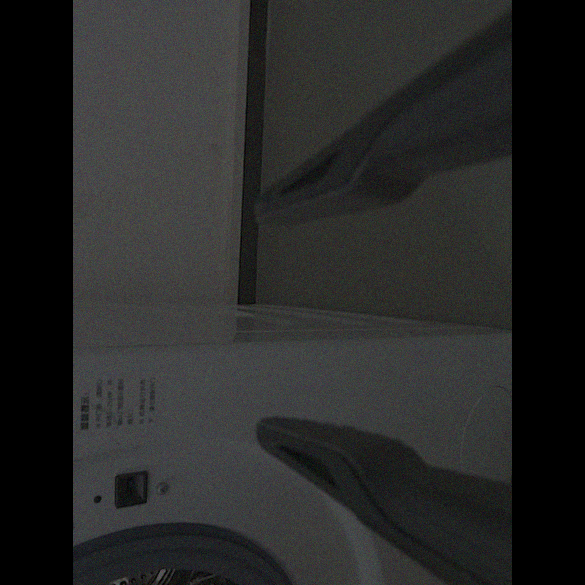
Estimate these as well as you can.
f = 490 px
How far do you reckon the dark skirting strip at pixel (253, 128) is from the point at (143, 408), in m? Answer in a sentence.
The 3D distance between the dark skirting strip at pixel (253, 128) and the point at (143, 408) comes to 0.845 m.

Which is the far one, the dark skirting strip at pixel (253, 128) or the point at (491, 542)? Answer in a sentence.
Of the dark skirting strip at pixel (253, 128) and the point at (491, 542), the one sitting further away is the dark skirting strip at pixel (253, 128).

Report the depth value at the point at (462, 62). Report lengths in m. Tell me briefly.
The camera depth at the point at (462, 62) is 0.071 m.

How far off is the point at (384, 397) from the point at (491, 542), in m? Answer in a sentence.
A straight line from the point at (491, 542) to the point at (384, 397) would be 0.383 m long.

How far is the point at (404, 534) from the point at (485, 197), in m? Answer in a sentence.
Going straight from the point at (404, 534) to the point at (485, 197) covers 0.646 m.

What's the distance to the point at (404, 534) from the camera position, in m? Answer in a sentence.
From the viewpoint of this photo, the point at (404, 534) is 0.074 m away.

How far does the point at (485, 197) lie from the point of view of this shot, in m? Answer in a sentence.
The camera is separated from the point at (485, 197) by 0.660 m.

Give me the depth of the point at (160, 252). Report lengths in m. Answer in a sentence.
The estimated depth of the point at (160, 252) from the camera is 0.945 m.

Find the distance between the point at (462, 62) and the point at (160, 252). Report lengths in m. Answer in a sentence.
A straight line from the point at (462, 62) to the point at (160, 252) would be 0.919 m long.

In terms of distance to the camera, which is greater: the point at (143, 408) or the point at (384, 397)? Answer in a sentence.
Out of the point at (143, 408) and the point at (384, 397), the one further from the camera is the point at (384, 397).

